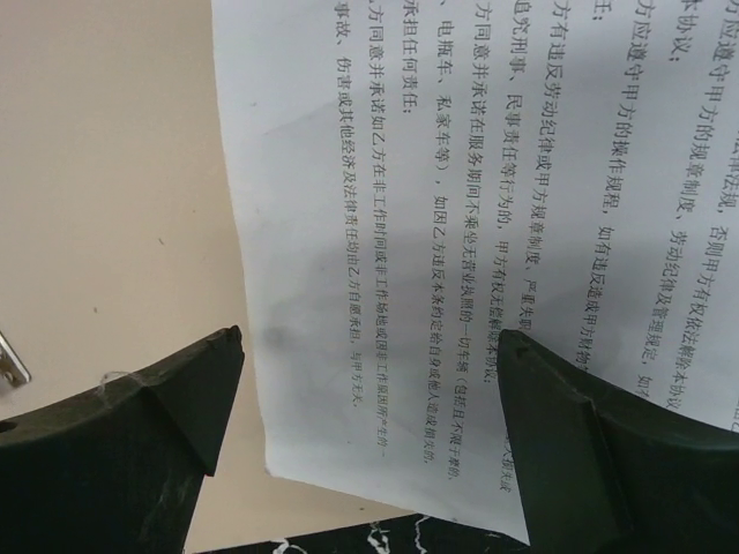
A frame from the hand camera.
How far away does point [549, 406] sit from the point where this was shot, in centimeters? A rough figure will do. The estimated depth of point [549, 406] from the camera is 10 cm.
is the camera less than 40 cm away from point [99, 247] Yep
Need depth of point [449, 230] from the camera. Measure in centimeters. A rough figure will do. The camera is separated from point [449, 230] by 14 cm.
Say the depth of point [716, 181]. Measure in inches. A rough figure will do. Point [716, 181] sits 5 in from the camera.
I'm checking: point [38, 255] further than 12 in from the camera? Nope
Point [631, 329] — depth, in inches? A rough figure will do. From the lens, point [631, 329] is about 5 in away.
